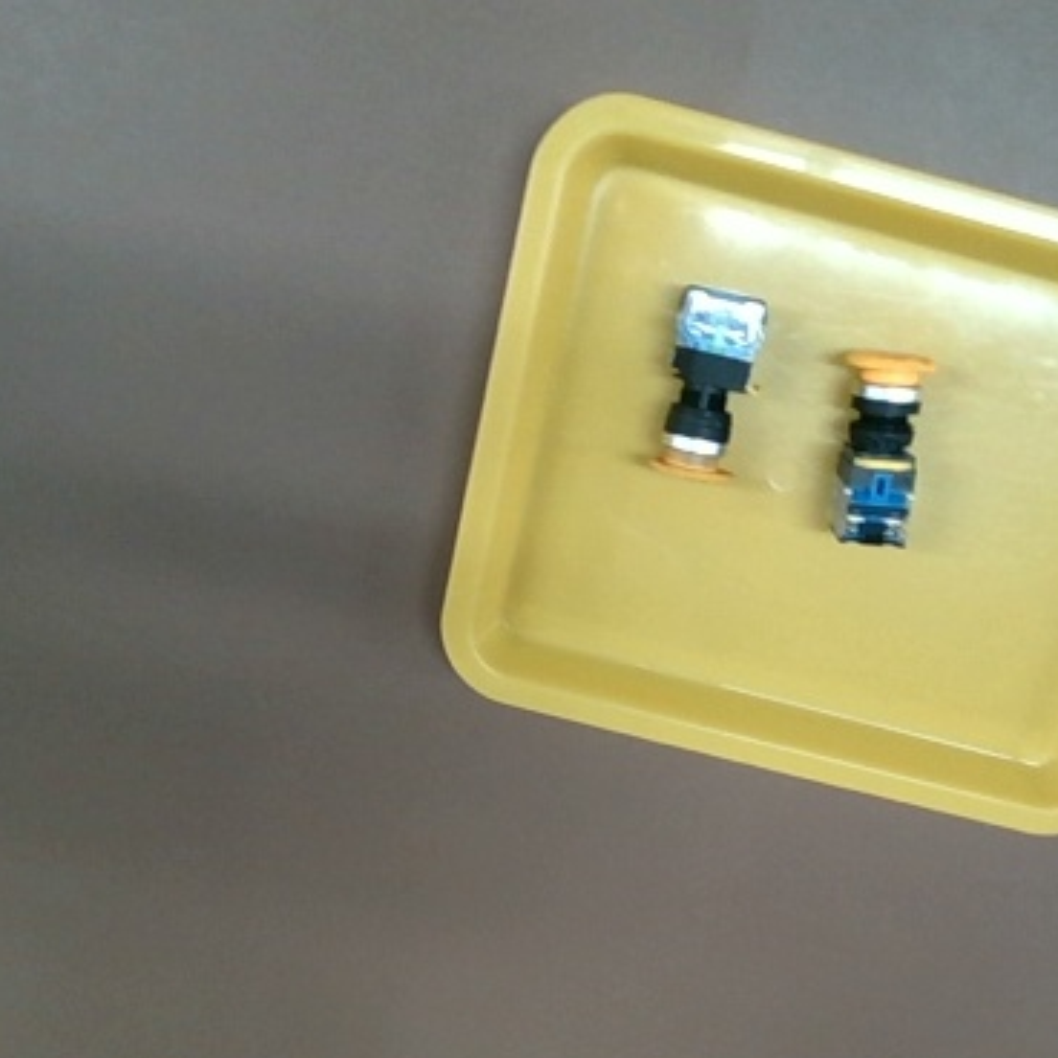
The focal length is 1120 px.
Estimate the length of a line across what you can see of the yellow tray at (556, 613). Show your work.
Physical span ≈ 26.1 cm
Edge pixels: (787, 771), (948, 181)
Apparent span = √((948 − 787)² + (771 − 181)²) = 612 px
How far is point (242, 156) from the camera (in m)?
0.472
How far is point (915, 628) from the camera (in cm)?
52.8
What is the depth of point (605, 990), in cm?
61.0
